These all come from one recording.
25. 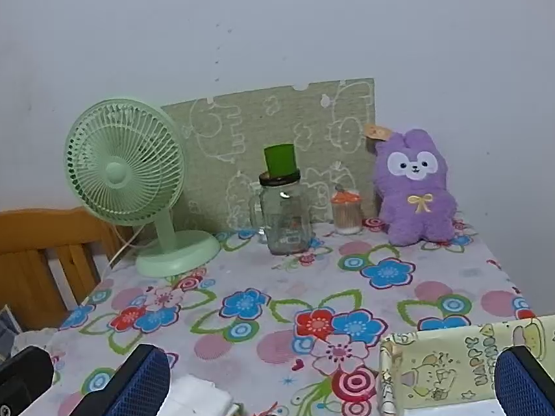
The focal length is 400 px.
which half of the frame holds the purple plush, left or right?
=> right
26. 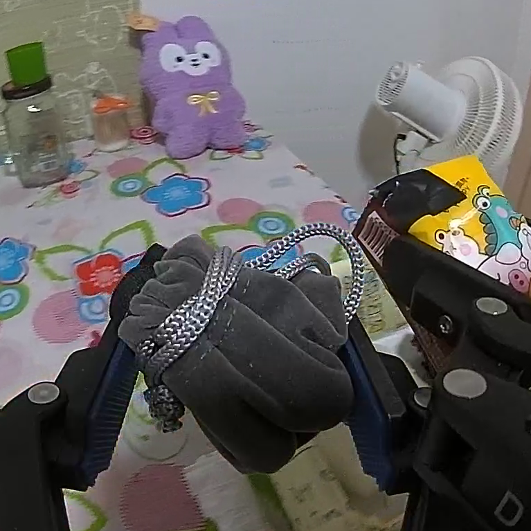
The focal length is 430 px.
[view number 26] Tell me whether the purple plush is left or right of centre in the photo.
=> left
